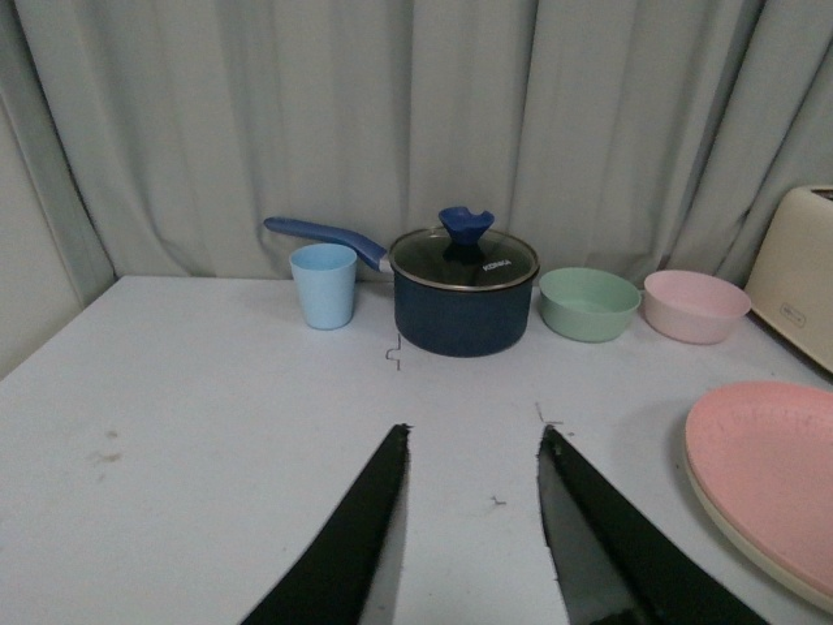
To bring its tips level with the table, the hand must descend 267 millimeters.
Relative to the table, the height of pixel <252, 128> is 213 millimeters.
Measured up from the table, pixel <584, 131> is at 220 millimeters.
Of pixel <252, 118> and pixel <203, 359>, pixel <252, 118> is higher.
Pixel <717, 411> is 29 millimeters above the table.
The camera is 338 millimeters above the table.
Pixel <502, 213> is 117 millimeters above the table.
